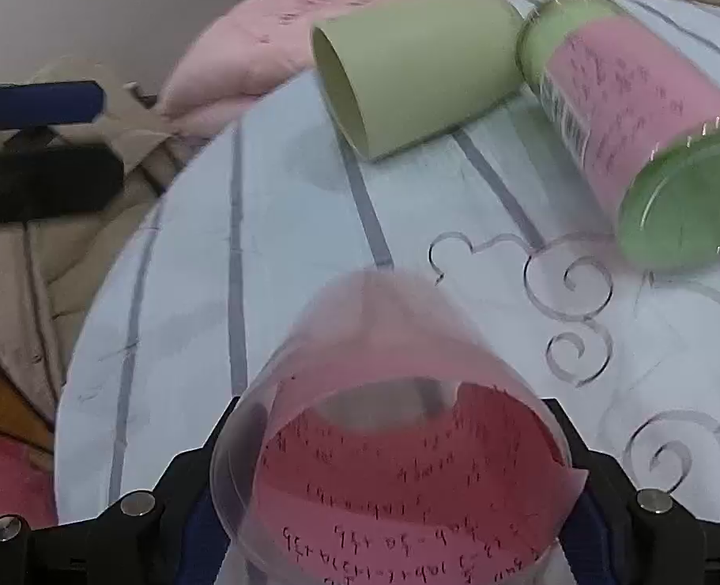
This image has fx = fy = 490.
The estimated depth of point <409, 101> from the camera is 0.22 metres.
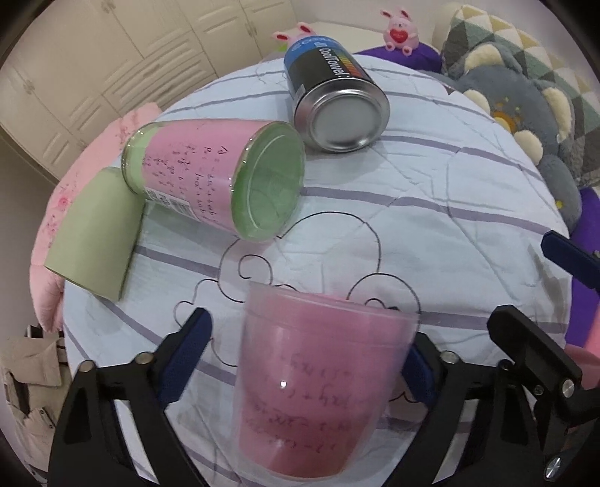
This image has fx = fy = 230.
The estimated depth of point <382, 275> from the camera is 0.12 metres.
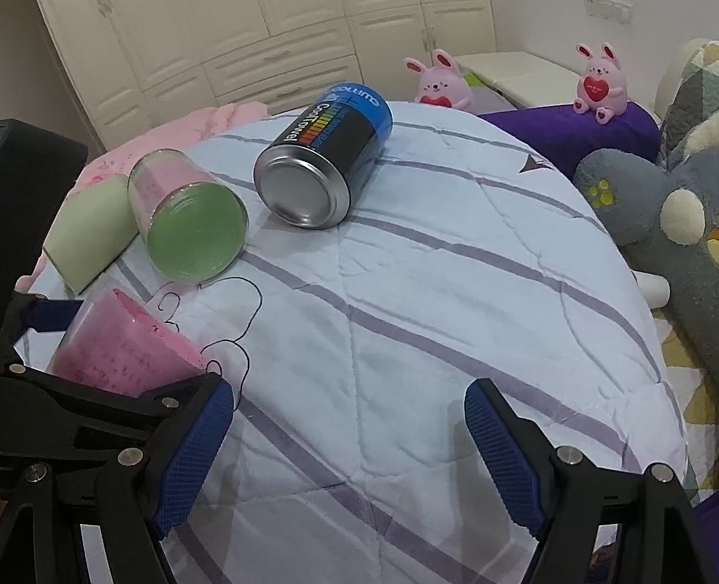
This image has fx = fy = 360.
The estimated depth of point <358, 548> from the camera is 0.10 metres.
